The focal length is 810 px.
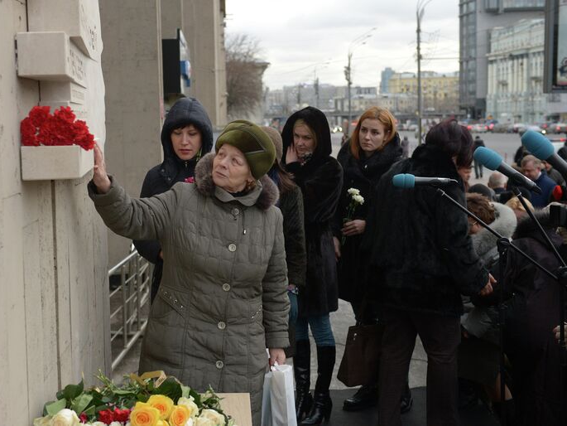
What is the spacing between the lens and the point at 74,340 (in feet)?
9.95

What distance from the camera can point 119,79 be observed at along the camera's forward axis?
953cm

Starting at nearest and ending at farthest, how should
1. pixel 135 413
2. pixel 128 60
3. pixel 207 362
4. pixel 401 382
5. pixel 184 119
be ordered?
pixel 135 413 < pixel 207 362 < pixel 184 119 < pixel 401 382 < pixel 128 60

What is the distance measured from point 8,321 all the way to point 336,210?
12.3ft

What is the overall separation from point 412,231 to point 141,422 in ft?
8.37

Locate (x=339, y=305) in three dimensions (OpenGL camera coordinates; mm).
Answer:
(646, -1059, -9275)

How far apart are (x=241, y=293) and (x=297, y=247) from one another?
1418mm

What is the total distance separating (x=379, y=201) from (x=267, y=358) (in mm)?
1655

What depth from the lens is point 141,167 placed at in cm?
964

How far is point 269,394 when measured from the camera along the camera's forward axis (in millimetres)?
3603

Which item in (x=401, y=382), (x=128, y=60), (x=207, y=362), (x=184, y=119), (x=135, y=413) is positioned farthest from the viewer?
(x=128, y=60)

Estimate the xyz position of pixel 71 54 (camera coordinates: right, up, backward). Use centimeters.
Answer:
(-69, 51, -261)

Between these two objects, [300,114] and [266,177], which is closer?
[266,177]

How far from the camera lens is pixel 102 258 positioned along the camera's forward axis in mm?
3752

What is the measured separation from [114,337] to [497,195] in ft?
18.9

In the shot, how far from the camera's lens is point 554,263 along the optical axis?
4640mm

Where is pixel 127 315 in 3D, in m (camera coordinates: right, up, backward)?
(-1.26, -0.82, -6.51)

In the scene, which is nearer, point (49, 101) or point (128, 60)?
point (49, 101)

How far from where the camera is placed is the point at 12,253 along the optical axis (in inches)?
89.1

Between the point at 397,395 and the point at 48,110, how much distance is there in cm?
322

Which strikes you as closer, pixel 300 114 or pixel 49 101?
pixel 49 101

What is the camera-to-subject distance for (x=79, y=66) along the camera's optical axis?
283cm

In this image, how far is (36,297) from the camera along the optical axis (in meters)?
2.54
